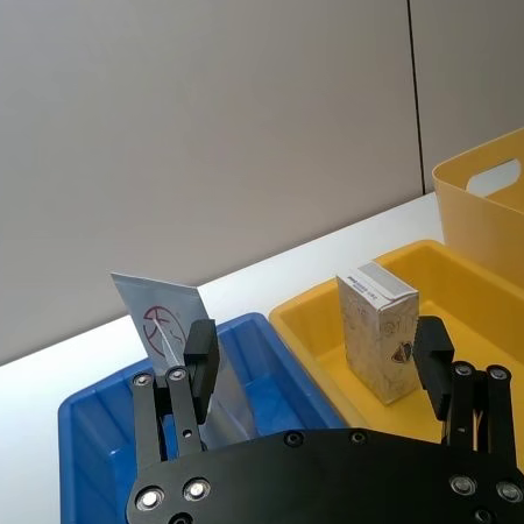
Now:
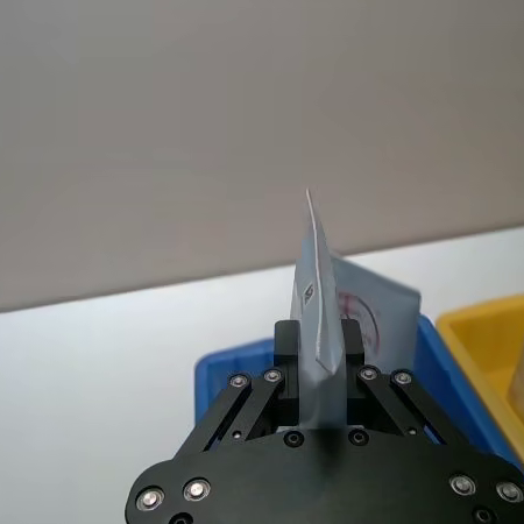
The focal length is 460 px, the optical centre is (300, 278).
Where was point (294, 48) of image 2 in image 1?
[102, 106]
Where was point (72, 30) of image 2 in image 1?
out of view
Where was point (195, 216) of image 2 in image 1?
[47, 275]
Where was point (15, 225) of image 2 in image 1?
out of view
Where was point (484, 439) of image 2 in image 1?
[308, 398]
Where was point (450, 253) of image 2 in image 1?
[297, 256]
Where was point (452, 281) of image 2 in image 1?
[300, 280]
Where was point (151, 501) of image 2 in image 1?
on the gripper
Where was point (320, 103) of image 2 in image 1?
[141, 149]
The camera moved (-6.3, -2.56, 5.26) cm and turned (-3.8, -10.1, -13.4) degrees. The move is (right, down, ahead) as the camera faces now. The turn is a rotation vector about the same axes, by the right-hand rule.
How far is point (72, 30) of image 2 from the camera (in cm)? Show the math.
Same point in image 1: out of view, so can't triangulate
Depth by eye ≈ 36.1 cm
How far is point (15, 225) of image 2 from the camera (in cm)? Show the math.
Same point in image 1: out of view, so can't triangulate
Depth by eye ≈ 43.9 cm
